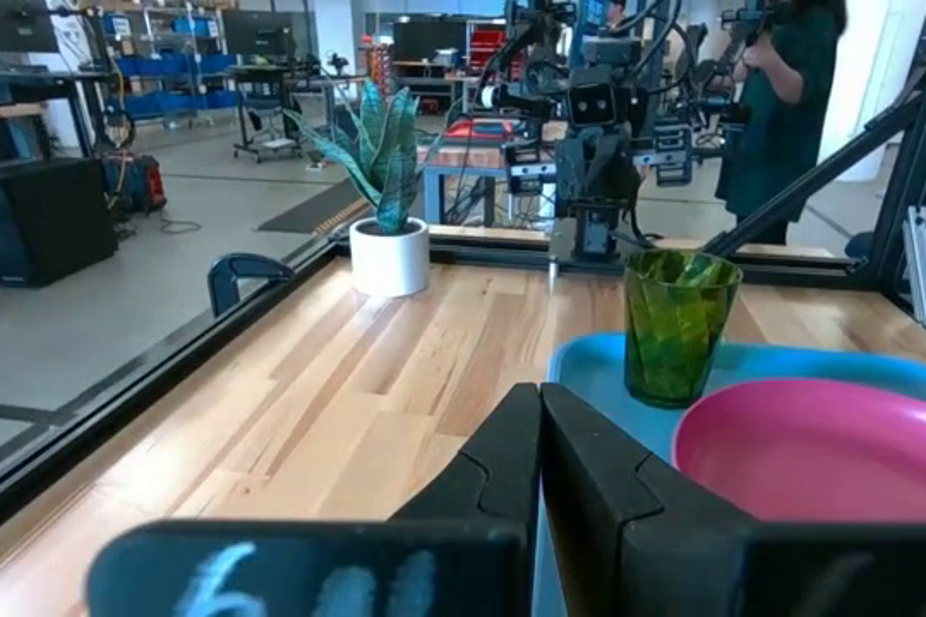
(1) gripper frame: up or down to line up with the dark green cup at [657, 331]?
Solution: down
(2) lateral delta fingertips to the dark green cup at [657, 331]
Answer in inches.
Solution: 4.7 inches to the right
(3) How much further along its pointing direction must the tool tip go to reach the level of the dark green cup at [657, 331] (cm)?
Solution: approx. 31.3 centimetres
